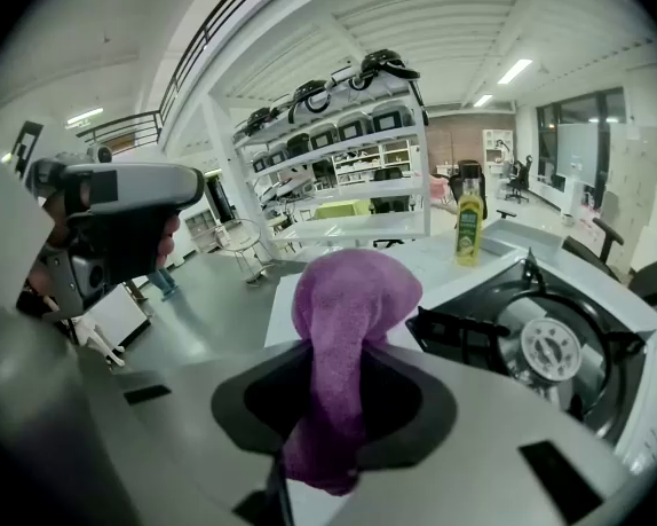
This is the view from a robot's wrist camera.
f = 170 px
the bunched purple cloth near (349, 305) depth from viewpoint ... 9.7 cm
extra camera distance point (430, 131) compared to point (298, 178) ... 233.4 cm
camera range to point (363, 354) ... 8.7 cm
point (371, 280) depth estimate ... 10.6 cm
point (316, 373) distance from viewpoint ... 9.0 cm
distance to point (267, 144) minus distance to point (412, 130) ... 124.6 cm
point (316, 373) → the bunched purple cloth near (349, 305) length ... 4.4 cm
